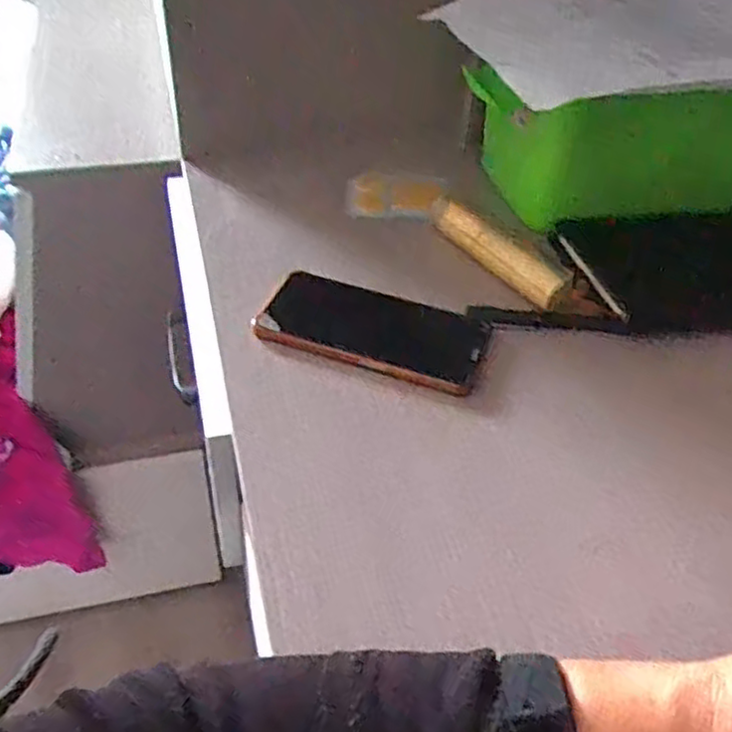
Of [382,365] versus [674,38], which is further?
[674,38]

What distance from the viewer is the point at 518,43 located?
548mm

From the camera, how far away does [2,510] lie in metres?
0.961

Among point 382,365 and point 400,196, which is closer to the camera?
point 382,365

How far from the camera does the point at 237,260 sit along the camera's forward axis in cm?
58.5

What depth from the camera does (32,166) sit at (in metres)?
0.764

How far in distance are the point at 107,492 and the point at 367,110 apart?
682mm

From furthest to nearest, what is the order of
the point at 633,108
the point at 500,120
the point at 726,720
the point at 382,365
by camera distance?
the point at 500,120 > the point at 633,108 > the point at 382,365 > the point at 726,720

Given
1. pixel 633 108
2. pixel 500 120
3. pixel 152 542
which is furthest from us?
pixel 152 542

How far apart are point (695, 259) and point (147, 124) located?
772 mm

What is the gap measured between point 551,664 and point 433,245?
45.9 cm

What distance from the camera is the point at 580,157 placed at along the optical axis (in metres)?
0.587

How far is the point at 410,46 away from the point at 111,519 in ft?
2.623

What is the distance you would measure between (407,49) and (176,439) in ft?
2.167

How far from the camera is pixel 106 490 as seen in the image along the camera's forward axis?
1033 millimetres

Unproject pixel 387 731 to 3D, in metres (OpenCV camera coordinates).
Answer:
(0.008, 0.137, 0.266)

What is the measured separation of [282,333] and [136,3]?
75.6 cm

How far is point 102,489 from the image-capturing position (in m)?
1.029

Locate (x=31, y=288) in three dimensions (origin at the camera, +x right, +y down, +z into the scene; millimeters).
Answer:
(-386, -89, 821)

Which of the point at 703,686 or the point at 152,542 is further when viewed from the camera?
the point at 152,542

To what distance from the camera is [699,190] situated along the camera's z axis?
2.031 ft

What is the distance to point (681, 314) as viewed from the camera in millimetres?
581

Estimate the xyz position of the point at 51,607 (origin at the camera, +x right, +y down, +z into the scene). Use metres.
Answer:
(-0.500, 0.383, 1.131)
